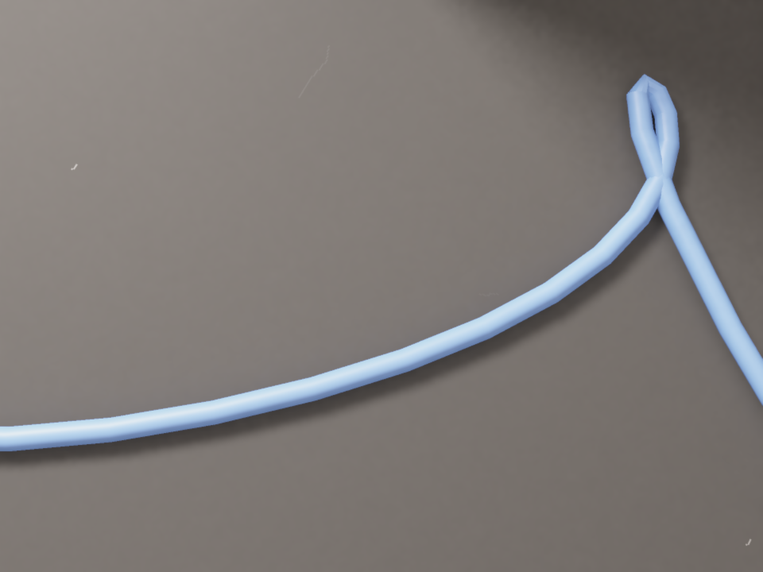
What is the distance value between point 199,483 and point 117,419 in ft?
0.076

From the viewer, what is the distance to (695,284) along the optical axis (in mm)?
246

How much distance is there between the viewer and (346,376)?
0.232 metres

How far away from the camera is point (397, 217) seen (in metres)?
0.247

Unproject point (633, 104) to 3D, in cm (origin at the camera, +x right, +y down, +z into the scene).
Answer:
(6.2, -4.5, 25.2)

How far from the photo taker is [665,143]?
0.819ft

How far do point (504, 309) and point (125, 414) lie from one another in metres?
0.090

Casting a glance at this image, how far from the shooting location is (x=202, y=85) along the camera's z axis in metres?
0.250

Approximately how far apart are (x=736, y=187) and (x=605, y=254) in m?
0.041

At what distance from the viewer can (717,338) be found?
9.68 inches

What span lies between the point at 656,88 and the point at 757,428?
0.085m

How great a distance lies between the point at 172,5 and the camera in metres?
0.254

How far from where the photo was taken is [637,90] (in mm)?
252

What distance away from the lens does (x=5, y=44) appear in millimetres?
249

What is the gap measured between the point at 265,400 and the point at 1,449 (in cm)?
5.9

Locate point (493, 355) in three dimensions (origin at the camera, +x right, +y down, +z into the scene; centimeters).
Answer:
(2.6, 1.6, 24.1)

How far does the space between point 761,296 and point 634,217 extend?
0.037 meters

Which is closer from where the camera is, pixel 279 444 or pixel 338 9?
pixel 279 444

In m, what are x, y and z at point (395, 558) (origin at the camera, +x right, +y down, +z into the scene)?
(0.003, 0.061, 0.230)
